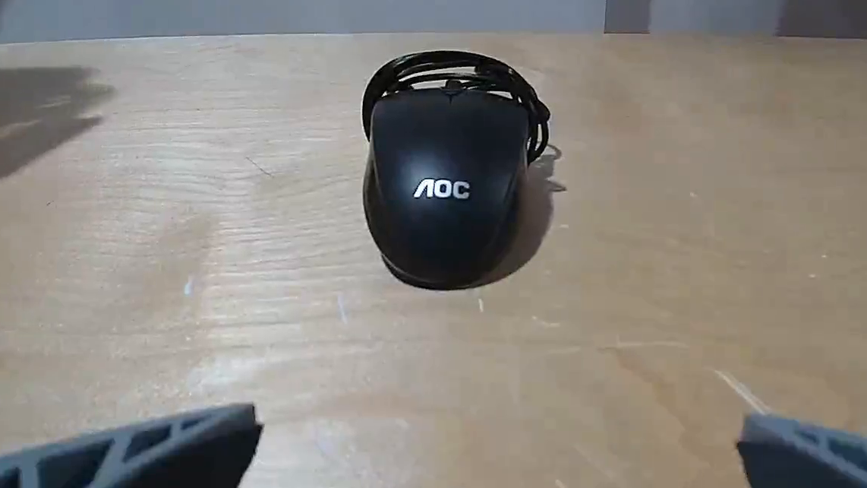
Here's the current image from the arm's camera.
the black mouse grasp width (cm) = 5.3
